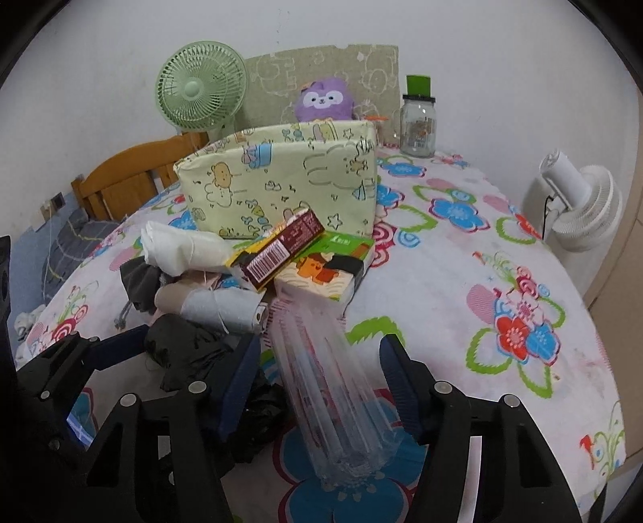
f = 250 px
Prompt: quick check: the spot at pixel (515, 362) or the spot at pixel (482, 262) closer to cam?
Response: The spot at pixel (515, 362)

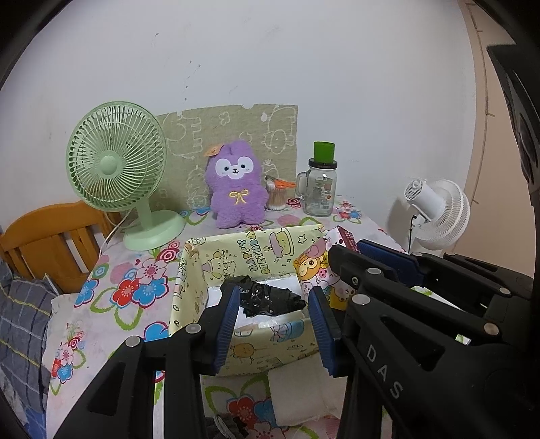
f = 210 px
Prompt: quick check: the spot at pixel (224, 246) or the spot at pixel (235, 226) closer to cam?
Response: The spot at pixel (224, 246)

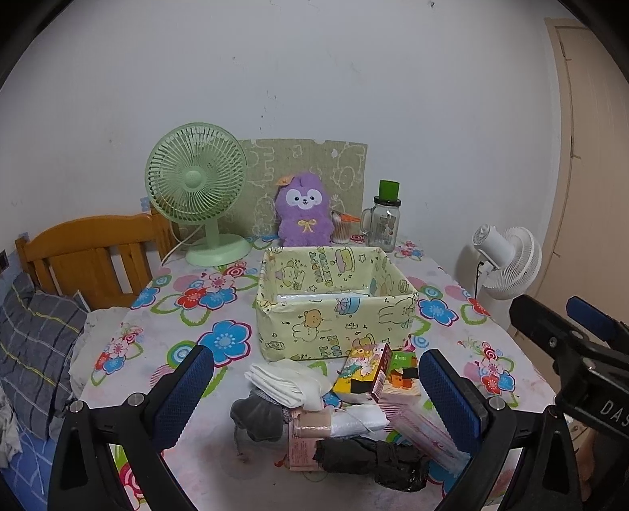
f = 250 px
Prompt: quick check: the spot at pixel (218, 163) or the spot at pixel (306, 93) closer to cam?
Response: The spot at pixel (218, 163)

